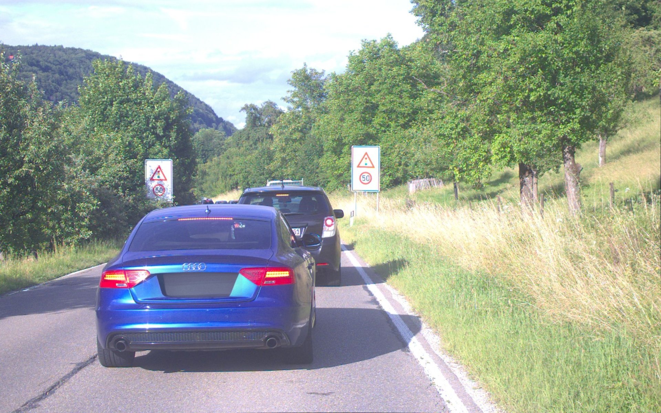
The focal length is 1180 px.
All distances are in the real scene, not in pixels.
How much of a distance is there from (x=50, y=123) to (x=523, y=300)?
711 inches

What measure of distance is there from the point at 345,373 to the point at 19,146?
21678 millimetres

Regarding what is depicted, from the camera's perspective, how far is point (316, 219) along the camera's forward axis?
18.0 m

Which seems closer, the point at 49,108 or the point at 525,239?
the point at 525,239

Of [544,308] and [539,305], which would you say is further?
[539,305]

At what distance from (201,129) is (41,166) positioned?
107ft

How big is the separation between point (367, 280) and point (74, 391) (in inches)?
446

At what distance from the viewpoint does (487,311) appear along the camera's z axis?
1333cm

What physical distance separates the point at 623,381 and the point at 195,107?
55742 millimetres

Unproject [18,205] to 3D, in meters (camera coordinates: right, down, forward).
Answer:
(-8.08, 0.09, 30.78)

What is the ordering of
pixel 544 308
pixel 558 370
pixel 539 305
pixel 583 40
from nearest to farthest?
pixel 558 370, pixel 544 308, pixel 539 305, pixel 583 40

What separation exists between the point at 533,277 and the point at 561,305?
1787 mm

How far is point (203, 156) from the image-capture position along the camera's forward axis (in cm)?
6214

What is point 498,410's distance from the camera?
818cm

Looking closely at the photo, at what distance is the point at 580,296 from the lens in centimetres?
1187

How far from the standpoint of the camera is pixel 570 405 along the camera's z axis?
766 cm

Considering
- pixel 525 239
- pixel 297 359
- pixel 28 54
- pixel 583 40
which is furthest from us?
pixel 28 54

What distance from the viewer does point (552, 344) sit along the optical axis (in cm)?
1007

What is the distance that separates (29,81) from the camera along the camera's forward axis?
3195cm

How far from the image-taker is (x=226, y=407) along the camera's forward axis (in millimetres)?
8322

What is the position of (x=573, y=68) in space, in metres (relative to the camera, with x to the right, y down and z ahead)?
(5.17, -2.81, 24.91)

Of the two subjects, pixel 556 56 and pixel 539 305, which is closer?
pixel 539 305

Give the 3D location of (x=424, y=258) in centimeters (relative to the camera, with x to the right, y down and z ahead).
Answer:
(178, 104, 2182)
